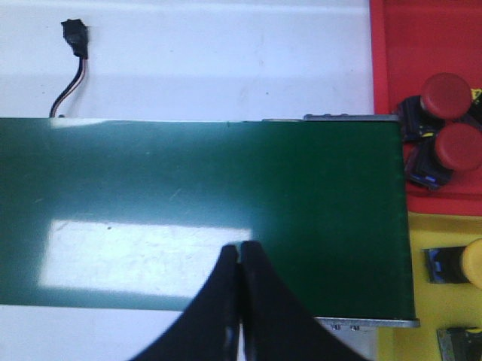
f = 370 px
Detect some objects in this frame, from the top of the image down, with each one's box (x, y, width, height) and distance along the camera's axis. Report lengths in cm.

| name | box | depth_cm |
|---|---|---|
| black cable connector | [61, 19, 27, 40] | 38.2 |
| red push button | [421, 73, 50, 47] | 28.8 |
| dark green board | [0, 119, 415, 201] | 28.5 |
| red push button | [435, 123, 47, 48] | 27.8 |
| yellow bin | [378, 213, 104, 148] | 32.4 |
| yellow push button | [461, 238, 21, 51] | 26.3 |

